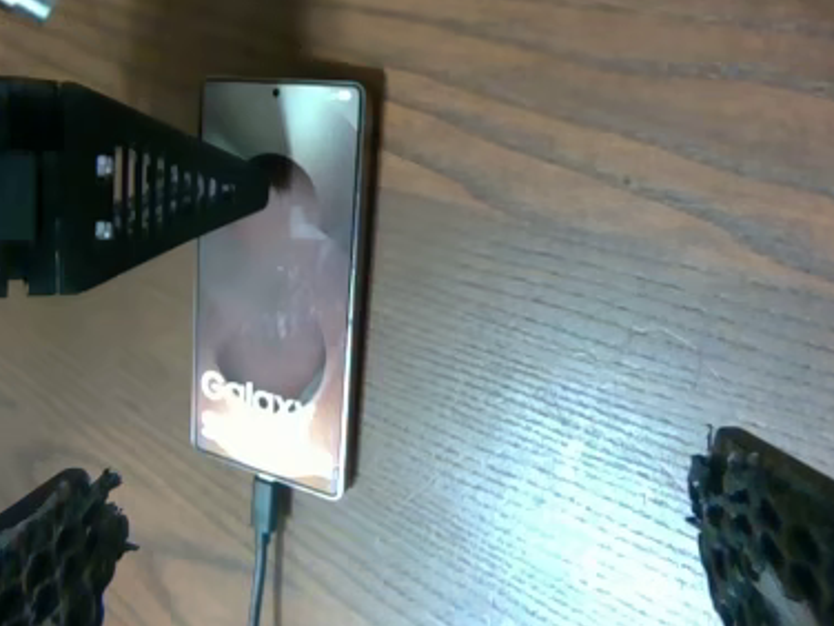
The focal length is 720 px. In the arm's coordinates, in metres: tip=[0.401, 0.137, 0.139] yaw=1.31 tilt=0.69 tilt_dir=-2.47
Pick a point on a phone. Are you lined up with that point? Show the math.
Phone: at (278, 260)
Going straight down, the gripper lands at: (649, 344)
Error right in the picture ≈ -0.140 m
Error up in the picture ≈ 0.021 m
Picture right, in the arm's axes = (cos(yaw), sin(yaw)) = (cos(1.31), sin(1.31)) = (0.258, 0.966)
Picture up, in the arm's axes = (-sin(yaw), cos(yaw)) = (-0.966, 0.258)
Move = error right × picture right + error up × picture up = -0.140 × (0.258, 0.966) + 0.021 × (-0.966, 0.258) = (-0.056, -0.130) m
Goal = tip + move = (0.401, 0.137) + (-0.056, -0.130) = (0.345, 0.007) m
Length of the move = √((-0.056)² + (-0.130)²) = 0.142 m
Lined up (within 0.02 m)? 0.142 ≥ 0.02, so no
